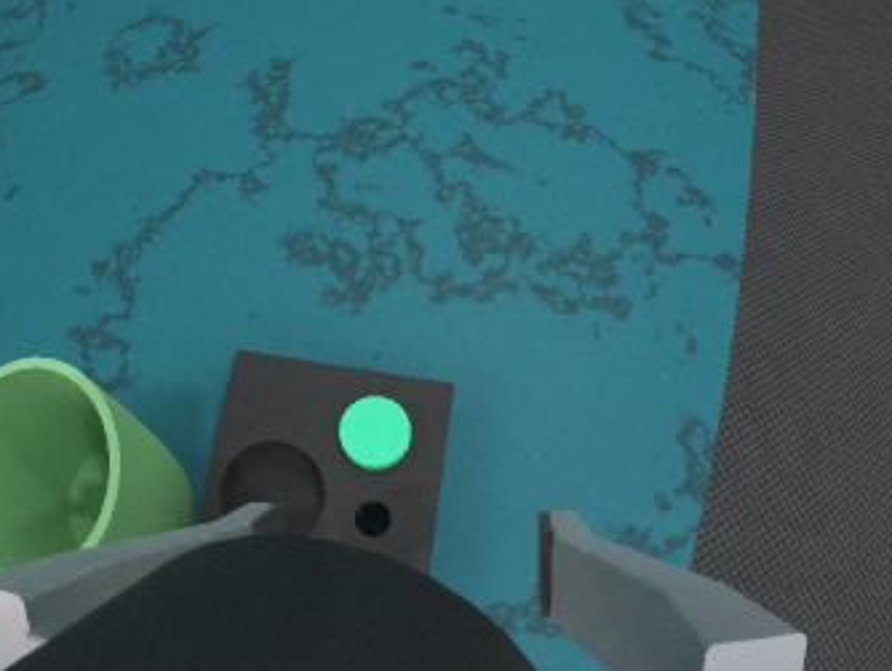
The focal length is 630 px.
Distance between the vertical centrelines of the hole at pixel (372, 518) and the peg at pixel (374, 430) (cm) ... 3.4 centimeters
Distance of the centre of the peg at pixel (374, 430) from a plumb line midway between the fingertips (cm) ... 5.3 centimeters
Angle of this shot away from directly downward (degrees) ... 23°
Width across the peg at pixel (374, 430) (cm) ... 2.8 centimeters
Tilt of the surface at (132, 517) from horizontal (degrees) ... 89°
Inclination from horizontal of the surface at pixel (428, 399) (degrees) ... 0°
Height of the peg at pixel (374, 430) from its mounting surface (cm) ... 0.8 centimeters
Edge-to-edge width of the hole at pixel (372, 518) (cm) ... 1.5 centimeters
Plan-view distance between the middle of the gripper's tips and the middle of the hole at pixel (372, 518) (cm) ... 2.2 centimeters
